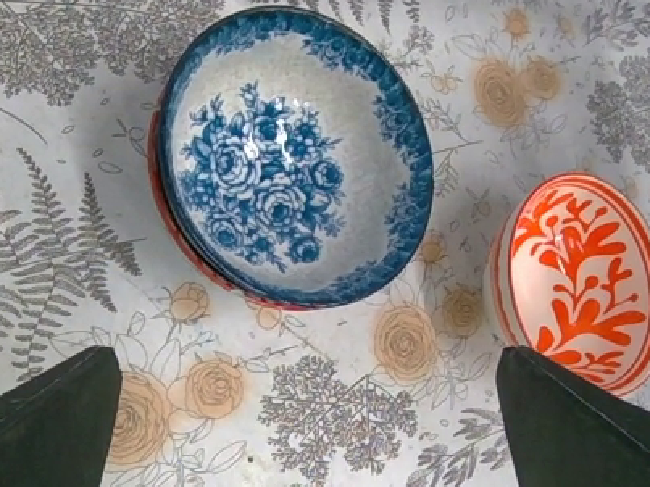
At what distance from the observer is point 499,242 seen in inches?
13.33

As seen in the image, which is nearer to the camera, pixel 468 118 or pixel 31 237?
pixel 31 237

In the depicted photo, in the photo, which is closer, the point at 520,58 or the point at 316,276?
the point at 316,276

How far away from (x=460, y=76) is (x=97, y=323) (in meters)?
0.26

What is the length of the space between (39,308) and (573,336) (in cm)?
27.8

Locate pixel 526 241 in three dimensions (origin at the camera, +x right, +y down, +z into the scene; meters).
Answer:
(0.113, -0.001, 0.388)

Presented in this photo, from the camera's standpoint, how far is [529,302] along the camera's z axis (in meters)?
0.39

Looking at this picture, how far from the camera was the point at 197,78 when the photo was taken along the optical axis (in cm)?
26.9

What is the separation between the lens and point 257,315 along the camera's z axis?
323 mm

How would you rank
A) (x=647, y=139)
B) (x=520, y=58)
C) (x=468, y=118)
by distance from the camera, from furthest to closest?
(x=647, y=139) > (x=520, y=58) > (x=468, y=118)

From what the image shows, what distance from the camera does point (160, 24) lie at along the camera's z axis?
1.087 ft

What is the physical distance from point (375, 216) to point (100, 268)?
120 millimetres

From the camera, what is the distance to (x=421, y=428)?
0.35 metres

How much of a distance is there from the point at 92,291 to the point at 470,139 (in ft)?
0.76

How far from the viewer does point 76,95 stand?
30.5cm

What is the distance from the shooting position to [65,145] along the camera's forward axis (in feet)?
0.98

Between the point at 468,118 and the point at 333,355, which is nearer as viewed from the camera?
the point at 333,355

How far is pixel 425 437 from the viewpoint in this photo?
1.155 feet

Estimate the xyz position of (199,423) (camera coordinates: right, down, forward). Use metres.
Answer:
(-0.055, 0.078, 0.300)

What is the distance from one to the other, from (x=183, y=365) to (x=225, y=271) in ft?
0.24

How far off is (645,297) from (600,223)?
47 mm

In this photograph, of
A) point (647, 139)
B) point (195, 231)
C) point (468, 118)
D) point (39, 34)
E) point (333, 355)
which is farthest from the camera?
point (647, 139)

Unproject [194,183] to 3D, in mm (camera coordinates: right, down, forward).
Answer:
(-54, -25, 286)
